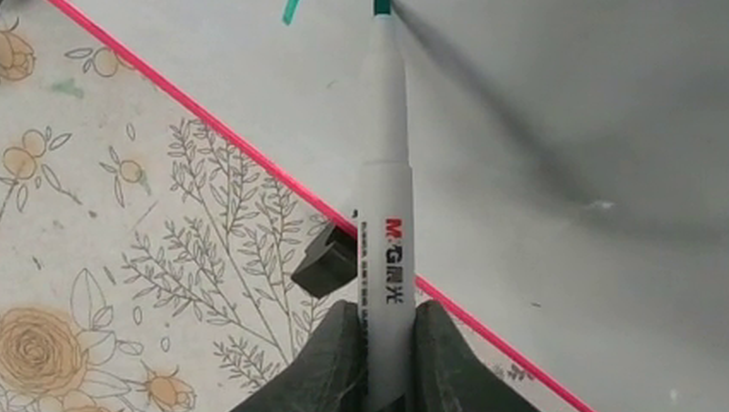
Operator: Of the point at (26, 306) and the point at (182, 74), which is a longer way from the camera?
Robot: point at (26, 306)
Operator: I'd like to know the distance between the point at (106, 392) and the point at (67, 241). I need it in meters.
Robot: 0.064
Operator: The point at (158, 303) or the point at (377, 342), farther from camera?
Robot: point at (158, 303)
